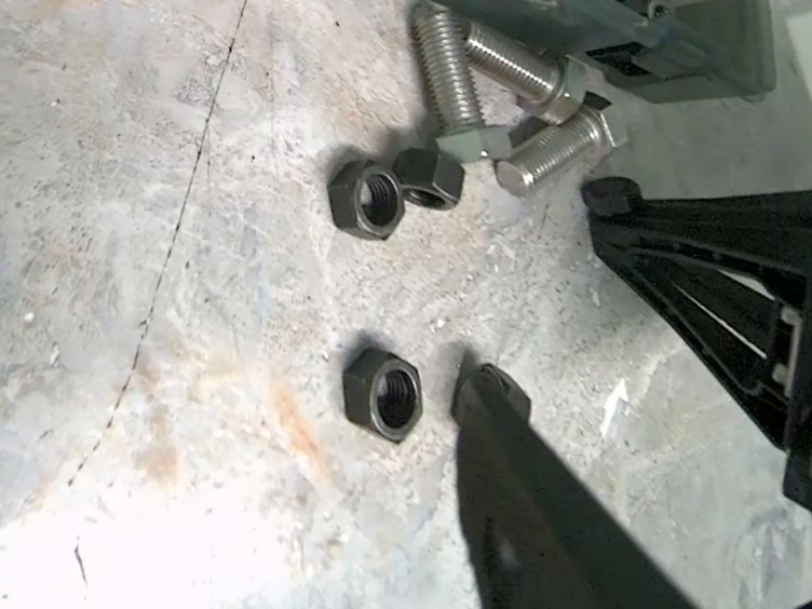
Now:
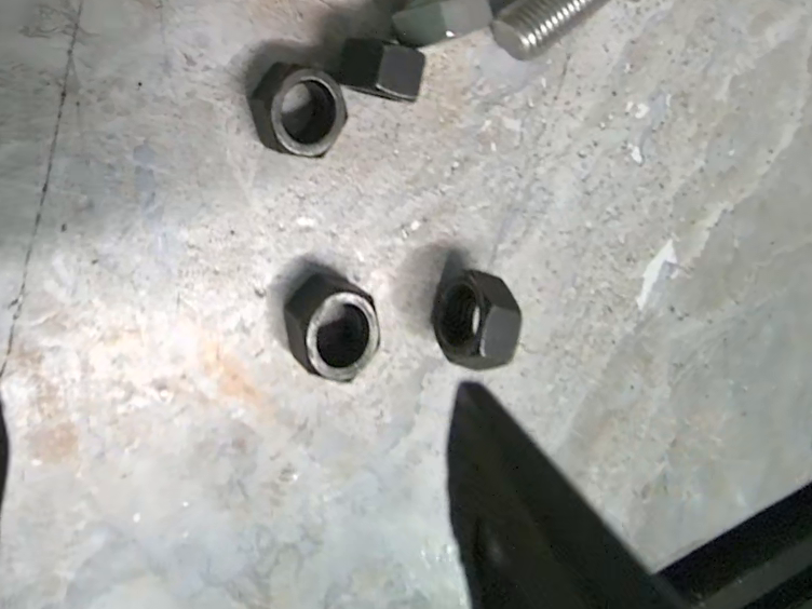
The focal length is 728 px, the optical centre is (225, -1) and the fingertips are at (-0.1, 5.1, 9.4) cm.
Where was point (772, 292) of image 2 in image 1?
[698, 444]
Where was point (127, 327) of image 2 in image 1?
[225, 366]
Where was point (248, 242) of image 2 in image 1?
[320, 309]
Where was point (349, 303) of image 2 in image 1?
[401, 371]
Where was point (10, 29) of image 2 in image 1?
[168, 93]
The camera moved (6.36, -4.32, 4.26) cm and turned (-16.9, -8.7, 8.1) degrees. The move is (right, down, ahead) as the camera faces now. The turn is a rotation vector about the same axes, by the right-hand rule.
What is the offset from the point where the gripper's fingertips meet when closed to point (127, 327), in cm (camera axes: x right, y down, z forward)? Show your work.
Same point in image 1: (225, 366)
Lens distortion: small
Without the rotation = (225, 366) rotated by (16.9, 8.7, -8.1) degrees = (365, 119)
Parallax in x = 365 − 127 = 238 px
Pixels from centre = 365 − 225 = 140 px
Depth = (focal length × move right − pixels from centre × move ahead) ÷ parallax = (728 × 6.36 − 140 × 4.26) ÷ 238 = (4630.08 − 596.4) ÷ 238 = 4033.68 ÷ 238 = 16.9 cm
Right of the camera ≈ -2.3 cm
Down from the camera ≈ 7.1 cm
From the fingertips = (right, down, depth) − fingertips = (-2.3, 7.1, 16.9) − (-0.1, 5.1, 9.4) = (-2.2, 2.0, 7.5) cm
Between the fingers? no
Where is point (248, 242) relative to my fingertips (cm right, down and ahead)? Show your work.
Same point in image 1: (320, 309)
Lens distortion: small
Without the rotation = (320, 309) rotated by (16.9, 8.7, -8.1) degrees = (451, 61)
Parallax in x = 451 − 248 = 203 px
Pixels from centre = 451 − 225 = 226 px
Depth = (focal length × move right − pixels from centre × move ahead) ÷ parallax = (728 × 6.36 − 226 × 4.26) ÷ 203 = (4630.08 − 962.76) ÷ 203 = 3667.32 ÷ 203 = 18.1 cm
Right of the camera ≈ 0.6 cm
Down from the camera ≈ 5.6 cm
From the fingertips = (right, down, depth) − fingertips = (0.6, 5.6, 18.1) − (-0.1, 5.1, 9.4) = (0.7, 0.5, 8.7) cm
Between the fingers? no
